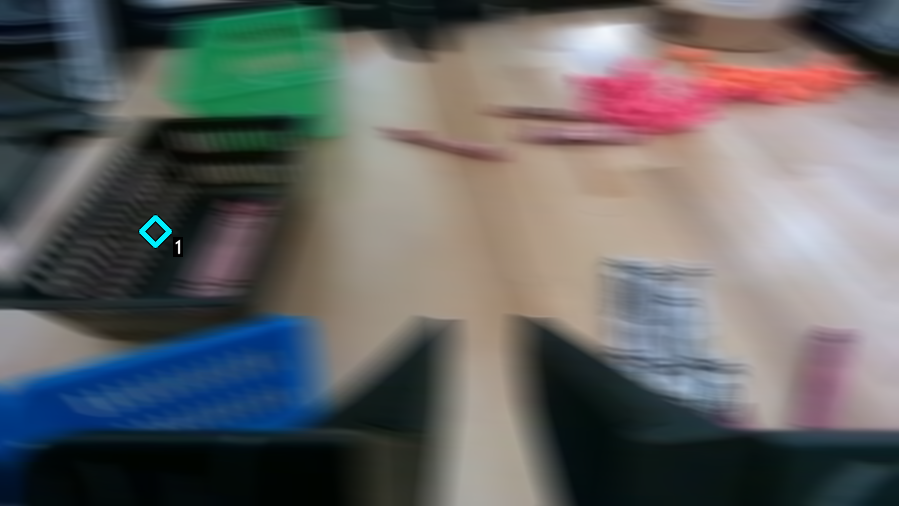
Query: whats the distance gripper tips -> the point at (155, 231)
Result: About 0.273 metres.
